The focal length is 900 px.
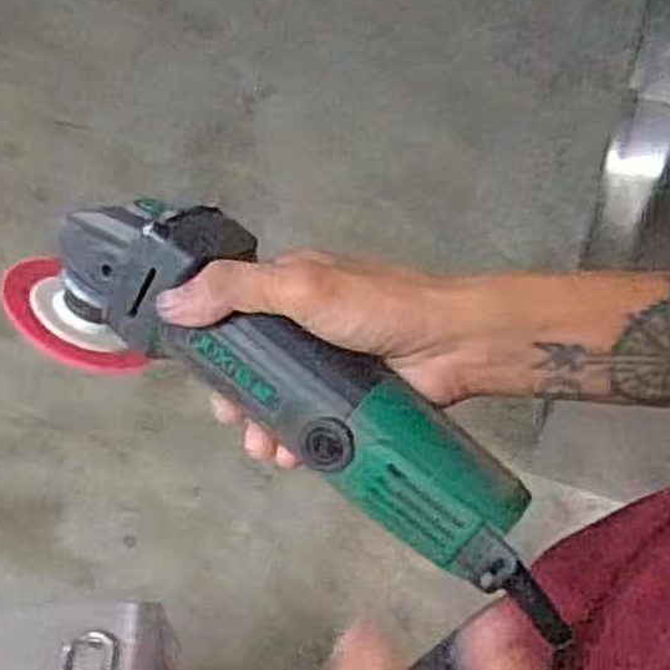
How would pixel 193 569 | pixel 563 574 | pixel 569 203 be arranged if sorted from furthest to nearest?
pixel 569 203 > pixel 193 569 > pixel 563 574

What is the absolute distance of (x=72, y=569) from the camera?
4.859 feet

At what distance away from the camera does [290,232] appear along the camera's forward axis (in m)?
1.999

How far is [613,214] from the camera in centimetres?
210.4

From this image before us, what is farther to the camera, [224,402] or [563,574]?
[563,574]

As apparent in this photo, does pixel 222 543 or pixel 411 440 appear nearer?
pixel 411 440

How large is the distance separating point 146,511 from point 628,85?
146.3cm

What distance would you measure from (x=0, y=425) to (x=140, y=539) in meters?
0.366

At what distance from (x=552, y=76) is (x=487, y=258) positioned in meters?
0.501

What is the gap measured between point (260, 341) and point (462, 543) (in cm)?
12.5

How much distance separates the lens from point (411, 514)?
0.396m

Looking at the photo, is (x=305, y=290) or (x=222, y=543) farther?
(x=222, y=543)

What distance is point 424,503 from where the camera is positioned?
0.393 meters

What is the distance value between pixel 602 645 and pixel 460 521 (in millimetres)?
119

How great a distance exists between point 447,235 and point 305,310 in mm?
1566

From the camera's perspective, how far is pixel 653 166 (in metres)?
2.152

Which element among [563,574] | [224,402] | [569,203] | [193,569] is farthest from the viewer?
[569,203]

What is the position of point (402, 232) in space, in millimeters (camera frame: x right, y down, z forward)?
(138, -211, 1897)

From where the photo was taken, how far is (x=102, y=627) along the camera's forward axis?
527 millimetres

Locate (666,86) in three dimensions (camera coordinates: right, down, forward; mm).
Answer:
(758, -567, 2166)

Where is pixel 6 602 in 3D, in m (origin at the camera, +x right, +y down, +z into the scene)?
(-0.551, 0.449, 1.456)

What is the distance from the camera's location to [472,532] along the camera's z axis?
387 millimetres

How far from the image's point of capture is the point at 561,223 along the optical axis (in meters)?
2.046
